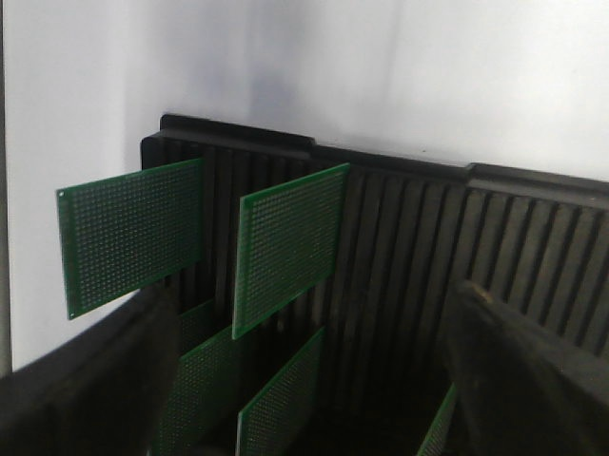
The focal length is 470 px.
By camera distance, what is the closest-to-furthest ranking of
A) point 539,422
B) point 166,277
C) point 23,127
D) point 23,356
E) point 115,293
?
point 539,422 → point 115,293 → point 166,277 → point 23,127 → point 23,356

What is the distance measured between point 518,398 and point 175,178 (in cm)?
18.5

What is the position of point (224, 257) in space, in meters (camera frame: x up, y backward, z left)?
(-0.028, -0.256, 0.045)

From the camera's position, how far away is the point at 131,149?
11.37 inches

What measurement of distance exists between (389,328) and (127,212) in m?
0.142

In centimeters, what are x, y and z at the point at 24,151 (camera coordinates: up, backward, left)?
(3.6, -30.7, 18.3)

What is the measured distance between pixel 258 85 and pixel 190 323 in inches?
5.36

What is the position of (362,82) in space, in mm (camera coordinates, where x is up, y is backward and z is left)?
(67, -250, -30)

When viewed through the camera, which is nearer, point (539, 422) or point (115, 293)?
point (539, 422)

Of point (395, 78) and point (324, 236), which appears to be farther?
point (395, 78)

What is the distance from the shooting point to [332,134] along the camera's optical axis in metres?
0.259

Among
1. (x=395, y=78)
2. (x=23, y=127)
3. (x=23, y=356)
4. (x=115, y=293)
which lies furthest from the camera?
(x=23, y=356)

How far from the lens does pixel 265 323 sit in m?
0.261

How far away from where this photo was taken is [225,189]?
244 mm

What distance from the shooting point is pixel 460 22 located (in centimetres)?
23.3

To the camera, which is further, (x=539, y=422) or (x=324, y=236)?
(x=324, y=236)

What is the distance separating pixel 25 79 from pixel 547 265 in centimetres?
31.7

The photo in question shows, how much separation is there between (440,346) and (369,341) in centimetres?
3.6

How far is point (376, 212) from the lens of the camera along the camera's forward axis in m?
0.230

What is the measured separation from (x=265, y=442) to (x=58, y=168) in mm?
212

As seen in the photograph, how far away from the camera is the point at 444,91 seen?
0.792 feet

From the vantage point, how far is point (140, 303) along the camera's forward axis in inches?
3.81

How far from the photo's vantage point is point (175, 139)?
0.799ft
